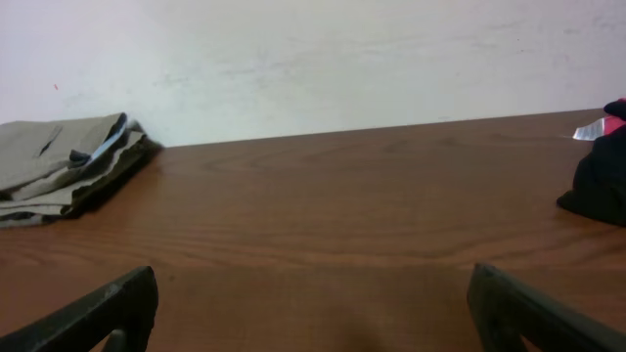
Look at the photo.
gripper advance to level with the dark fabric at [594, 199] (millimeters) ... 209
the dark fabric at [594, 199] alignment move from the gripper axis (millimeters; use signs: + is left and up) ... (-286, -84)
